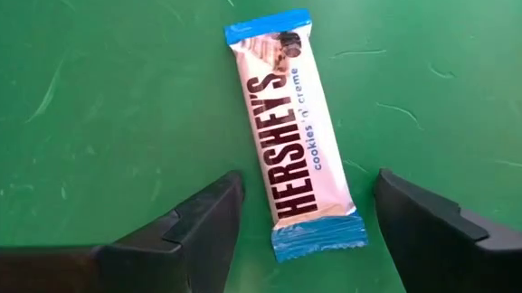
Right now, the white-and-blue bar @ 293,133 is 2 cm from the gripper tips.
